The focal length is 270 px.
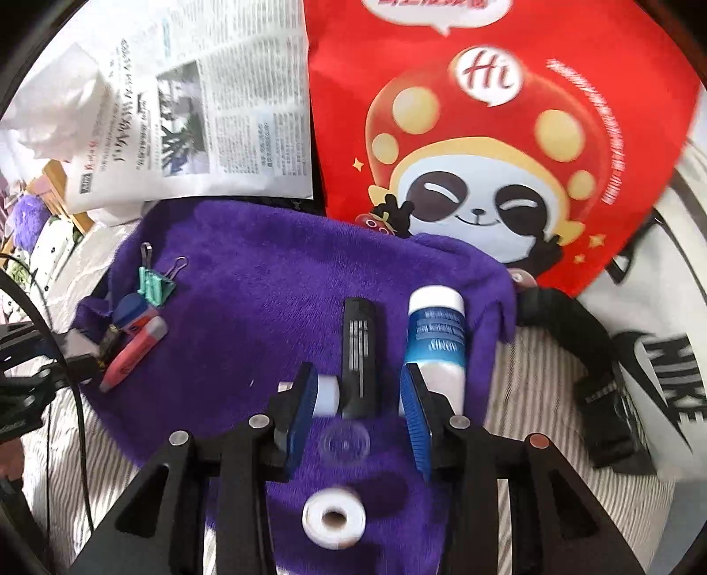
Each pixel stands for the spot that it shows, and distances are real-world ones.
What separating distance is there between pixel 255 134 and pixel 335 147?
6.2cm

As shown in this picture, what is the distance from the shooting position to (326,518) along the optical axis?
0.323ft

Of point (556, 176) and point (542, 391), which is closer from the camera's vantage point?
point (556, 176)

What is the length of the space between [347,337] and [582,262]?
7.07 inches

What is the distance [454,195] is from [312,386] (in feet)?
0.438

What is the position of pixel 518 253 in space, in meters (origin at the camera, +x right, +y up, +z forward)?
(0.113, 0.033, 0.166)

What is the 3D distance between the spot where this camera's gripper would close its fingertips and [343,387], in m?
0.027

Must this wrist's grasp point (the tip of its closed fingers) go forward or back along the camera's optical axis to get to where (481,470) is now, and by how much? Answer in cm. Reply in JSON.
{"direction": "back", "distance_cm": 7.4}

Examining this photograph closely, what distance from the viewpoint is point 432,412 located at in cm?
8.4

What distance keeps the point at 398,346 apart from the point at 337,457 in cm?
8.0

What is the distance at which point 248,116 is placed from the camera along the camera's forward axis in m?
0.149

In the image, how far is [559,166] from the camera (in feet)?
0.348

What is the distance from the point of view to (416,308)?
0.159 m

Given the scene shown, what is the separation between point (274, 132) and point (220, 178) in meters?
0.069

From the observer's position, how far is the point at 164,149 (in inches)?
6.84

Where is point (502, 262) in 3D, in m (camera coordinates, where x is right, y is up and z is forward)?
(0.104, 0.027, 0.175)

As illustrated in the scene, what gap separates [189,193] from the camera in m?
0.202

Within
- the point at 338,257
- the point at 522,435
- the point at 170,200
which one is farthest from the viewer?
the point at 170,200

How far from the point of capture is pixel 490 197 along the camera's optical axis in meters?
0.141

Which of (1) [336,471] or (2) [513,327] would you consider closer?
(1) [336,471]

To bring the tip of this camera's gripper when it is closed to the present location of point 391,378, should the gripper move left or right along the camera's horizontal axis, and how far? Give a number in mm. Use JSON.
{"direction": "right", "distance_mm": 20}

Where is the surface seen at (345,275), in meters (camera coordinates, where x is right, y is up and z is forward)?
(-0.009, 0.018, 0.203)

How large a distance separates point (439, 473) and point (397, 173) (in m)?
0.158

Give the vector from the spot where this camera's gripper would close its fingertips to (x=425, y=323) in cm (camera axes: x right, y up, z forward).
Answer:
(3.7, 2.3, 2.1)

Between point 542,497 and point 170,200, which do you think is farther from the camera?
point 170,200

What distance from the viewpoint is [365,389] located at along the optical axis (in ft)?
0.493

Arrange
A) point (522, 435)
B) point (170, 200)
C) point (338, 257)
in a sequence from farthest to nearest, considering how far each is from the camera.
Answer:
1. point (170, 200)
2. point (338, 257)
3. point (522, 435)
